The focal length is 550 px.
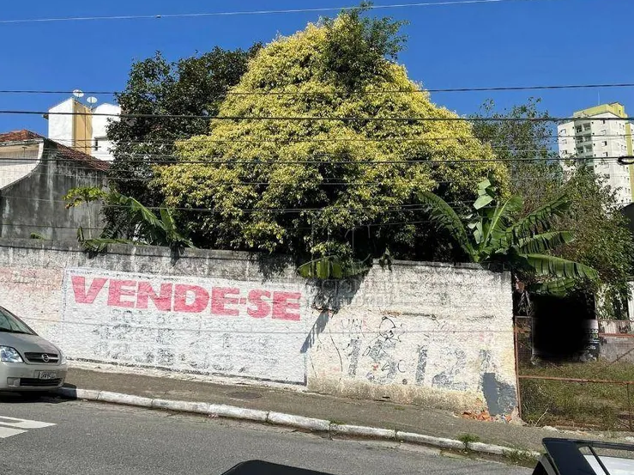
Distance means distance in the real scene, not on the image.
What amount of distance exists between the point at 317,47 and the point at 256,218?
4802 mm

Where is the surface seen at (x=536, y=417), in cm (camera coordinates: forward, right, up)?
(1037, 416, -339)

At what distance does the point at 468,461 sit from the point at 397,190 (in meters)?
5.79

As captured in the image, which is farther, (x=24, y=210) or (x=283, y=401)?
(x=24, y=210)

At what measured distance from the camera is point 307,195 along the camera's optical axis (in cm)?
1132

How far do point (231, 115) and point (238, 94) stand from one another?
642mm

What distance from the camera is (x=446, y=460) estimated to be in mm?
7729

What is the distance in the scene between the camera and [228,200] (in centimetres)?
1200

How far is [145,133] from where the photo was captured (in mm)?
16974

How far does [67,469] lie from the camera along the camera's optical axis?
5.51 m

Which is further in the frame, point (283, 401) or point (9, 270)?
point (9, 270)

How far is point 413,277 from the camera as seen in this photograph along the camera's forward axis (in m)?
11.2

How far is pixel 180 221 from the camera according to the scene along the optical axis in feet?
43.1

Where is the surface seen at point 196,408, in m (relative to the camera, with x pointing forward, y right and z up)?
(9.59, -2.09, -2.97)

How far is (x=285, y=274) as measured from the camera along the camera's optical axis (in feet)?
38.7

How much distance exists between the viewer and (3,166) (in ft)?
70.7

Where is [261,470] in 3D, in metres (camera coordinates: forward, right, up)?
(2.57, -0.26, -1.08)

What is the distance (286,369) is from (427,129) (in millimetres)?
6288

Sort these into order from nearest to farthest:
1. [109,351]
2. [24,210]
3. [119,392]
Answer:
[119,392], [109,351], [24,210]

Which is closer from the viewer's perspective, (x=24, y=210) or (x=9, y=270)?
(x=9, y=270)

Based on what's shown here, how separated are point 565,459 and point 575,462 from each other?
0.04 meters

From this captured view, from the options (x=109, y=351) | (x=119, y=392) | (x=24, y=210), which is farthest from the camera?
(x=24, y=210)

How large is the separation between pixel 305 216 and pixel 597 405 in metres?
7.08
